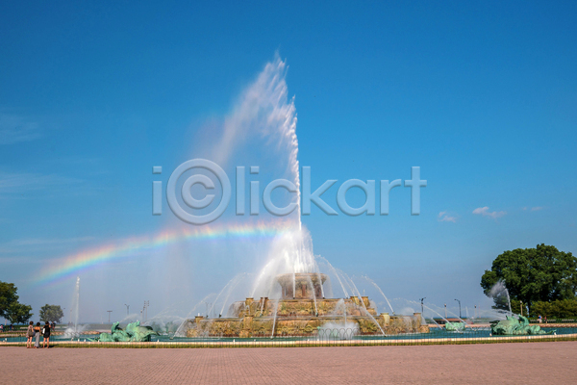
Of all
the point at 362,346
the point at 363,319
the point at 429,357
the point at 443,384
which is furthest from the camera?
the point at 363,319

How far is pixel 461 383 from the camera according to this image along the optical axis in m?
12.4

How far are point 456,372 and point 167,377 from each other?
340 inches

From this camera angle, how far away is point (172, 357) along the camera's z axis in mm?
20797

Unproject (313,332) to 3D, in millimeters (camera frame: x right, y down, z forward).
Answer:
(1726, 9478, 32812)

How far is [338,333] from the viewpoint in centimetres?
3094

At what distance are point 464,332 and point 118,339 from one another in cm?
2767

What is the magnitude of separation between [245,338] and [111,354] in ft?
40.2

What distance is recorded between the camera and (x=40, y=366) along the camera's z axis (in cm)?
1756

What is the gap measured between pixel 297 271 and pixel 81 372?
1323 inches

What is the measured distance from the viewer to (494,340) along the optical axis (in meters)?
26.8

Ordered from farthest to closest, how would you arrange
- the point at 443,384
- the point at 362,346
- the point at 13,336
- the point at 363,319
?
the point at 13,336 → the point at 363,319 → the point at 362,346 → the point at 443,384

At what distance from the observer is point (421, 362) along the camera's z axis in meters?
17.3

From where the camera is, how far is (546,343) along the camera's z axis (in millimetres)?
25719

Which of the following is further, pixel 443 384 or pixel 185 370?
pixel 185 370

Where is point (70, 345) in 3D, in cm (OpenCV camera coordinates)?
(-1257, 880, 2795)

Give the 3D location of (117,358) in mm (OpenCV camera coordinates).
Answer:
(-7191, 6988, 20406)

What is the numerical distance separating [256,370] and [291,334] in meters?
17.8

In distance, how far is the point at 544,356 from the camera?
1880cm

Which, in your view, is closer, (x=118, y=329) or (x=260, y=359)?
(x=260, y=359)

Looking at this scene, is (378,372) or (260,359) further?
(260,359)

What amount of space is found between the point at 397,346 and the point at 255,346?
753 centimetres

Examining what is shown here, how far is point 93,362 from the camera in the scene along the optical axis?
1880 centimetres
